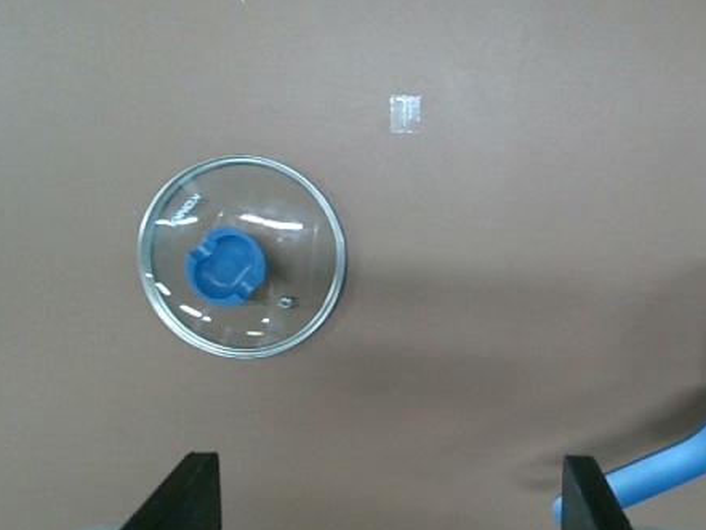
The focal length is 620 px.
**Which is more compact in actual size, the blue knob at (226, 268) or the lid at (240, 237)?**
the blue knob

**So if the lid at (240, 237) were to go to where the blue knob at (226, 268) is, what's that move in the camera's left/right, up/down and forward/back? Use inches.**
0.5 inches to the left / 0.9 inches down / 0.3 inches forward

